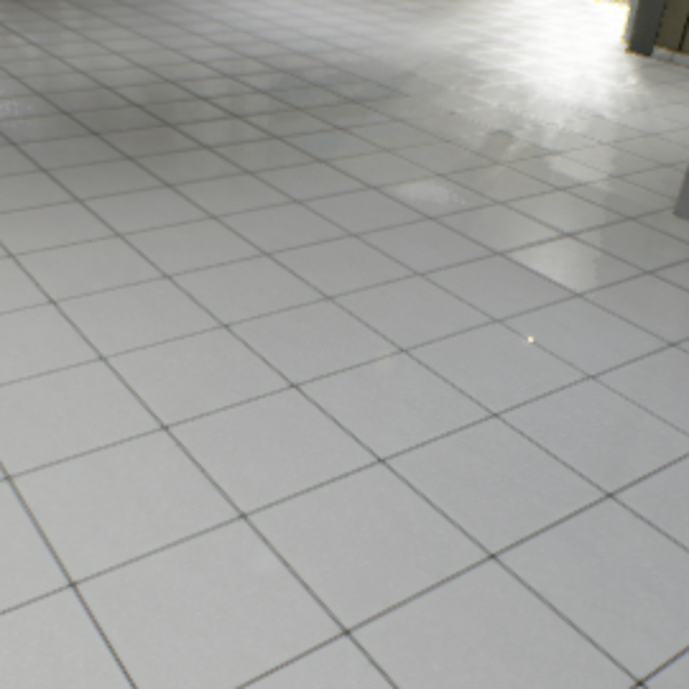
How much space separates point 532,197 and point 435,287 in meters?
1.39

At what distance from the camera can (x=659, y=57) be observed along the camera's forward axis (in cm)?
842

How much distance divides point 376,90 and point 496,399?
4317 millimetres

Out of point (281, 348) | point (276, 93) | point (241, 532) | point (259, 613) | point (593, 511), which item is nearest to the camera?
point (259, 613)

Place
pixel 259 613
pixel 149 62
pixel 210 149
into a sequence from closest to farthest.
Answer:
pixel 259 613 → pixel 210 149 → pixel 149 62

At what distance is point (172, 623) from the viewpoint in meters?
1.92

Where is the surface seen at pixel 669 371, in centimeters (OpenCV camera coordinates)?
(125, 12, 317)

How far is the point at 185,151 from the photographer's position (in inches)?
199

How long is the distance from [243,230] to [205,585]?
92.2 inches

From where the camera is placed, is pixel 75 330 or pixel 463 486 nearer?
pixel 463 486

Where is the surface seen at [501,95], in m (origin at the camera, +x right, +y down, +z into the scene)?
(1.23, -1.91, 6.78)

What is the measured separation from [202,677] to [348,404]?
1210mm

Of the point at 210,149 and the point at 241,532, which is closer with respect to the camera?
the point at 241,532

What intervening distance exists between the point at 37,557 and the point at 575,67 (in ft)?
23.6

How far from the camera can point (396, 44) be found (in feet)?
27.1

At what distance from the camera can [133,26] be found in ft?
26.7

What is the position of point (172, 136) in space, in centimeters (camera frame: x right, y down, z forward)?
(-108, -126, 529)

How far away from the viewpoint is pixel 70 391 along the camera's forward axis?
2764mm

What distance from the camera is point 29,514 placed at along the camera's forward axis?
2226 millimetres

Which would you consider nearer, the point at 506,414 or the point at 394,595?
the point at 394,595

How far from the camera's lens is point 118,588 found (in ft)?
6.59

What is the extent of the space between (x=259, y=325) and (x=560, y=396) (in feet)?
3.89

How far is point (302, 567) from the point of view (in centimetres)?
212
